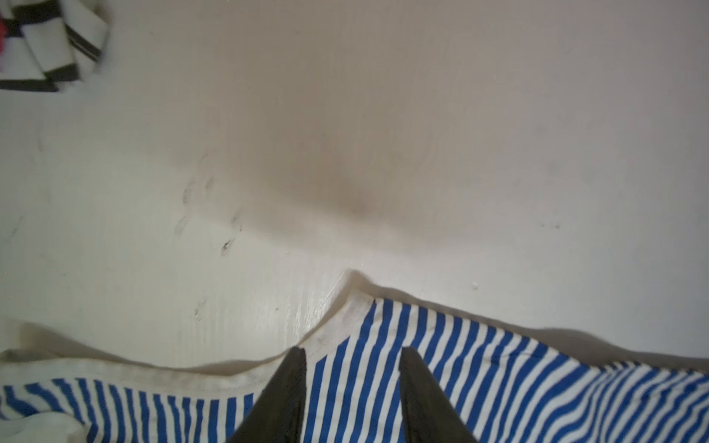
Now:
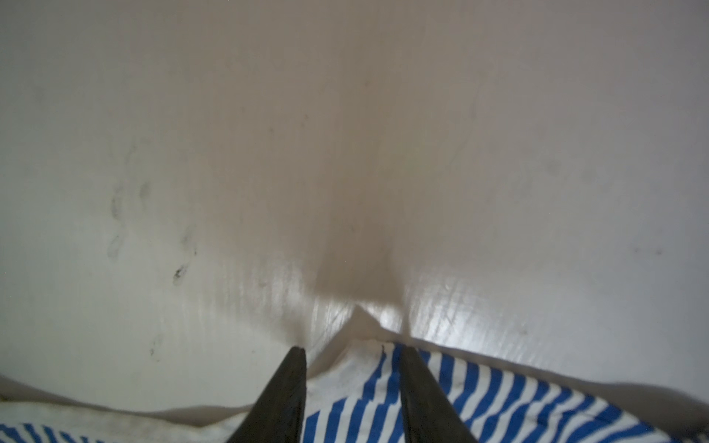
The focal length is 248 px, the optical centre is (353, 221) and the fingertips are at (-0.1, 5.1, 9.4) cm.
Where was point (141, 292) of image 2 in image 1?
[195, 261]
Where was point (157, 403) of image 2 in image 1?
[194, 358]
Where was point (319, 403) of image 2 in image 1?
[326, 348]
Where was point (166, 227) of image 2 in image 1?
[221, 210]
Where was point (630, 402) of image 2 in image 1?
[557, 343]
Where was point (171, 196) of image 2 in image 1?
[227, 188]
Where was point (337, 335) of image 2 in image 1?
[341, 291]
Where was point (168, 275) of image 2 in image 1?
[218, 247]
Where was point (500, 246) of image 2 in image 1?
[453, 224]
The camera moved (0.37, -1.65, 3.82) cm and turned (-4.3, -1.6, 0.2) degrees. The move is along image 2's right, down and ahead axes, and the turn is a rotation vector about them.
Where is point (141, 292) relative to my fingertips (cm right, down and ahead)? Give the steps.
Same point in image 1: (195, 261)
Lens distortion: small
With the camera's turn undone = (195, 261) rotated by (4.3, 1.6, -0.2) degrees = (206, 242)
Shift in x = 206 − 141 = 65 px
Pixels from centre = 206 − 353 = -147 px
Depth = (focal length × move right − pixels from centre × move ahead) / shift = (248 × 0.37 − (-147) × 3.82) / 65 = (91.76 − (-561.54)) / 65 = 653.3 / 65 = 10.1 cm
Right of the camera ≈ -8.7 cm
Down from the camera ≈ 2.7 cm
From the fingertips = (right, down, depth) − fingertips = (-8.7, 2.7, 10.1) − (-0.1, 5.1, 9.4) = (-8.6, -2.4, 0.7) cm
If I closed now, would that point be between the fingertips? no
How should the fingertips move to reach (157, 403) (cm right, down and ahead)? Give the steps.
Same point in image 1: (194, 358)
Lens distortion: small
With the camera's turn undone = (194, 358) rotated by (4.3, 1.6, -0.2) degrees = (210, 333)
Shift in y = 333 − 403 = -70 px
Pixels from centre = 333 − 221 = 112 px
Depth = (focal length × move down − pixels from centre × move ahead) / shift = (248 × (-1.65) − 112 × 3.82) / (-70) = (-409.2 − 427.84) / (-70) = -837.04 / (-70) = 12.0 cm
Right of the camera ≈ -9.6 cm
Down from the camera ≈ 8.3 cm
From the fingertips = (right, down, depth) − fingertips = (-9.6, 8.3, 12.0) − (-0.1, 5.1, 9.4) = (-9.5, 3.2, 2.6) cm
If I closed now, would that point be between the fingertips? no
